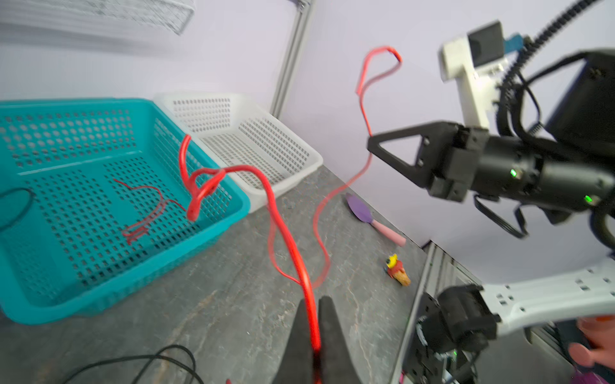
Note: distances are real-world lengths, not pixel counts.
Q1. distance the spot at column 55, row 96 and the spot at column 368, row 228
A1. 73.0 centimeters

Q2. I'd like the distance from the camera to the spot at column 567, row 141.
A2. 17.7 centimeters

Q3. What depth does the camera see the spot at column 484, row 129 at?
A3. 18.6 centimeters

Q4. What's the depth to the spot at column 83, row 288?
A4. 29.2 centimeters

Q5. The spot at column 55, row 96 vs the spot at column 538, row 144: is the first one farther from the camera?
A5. Yes

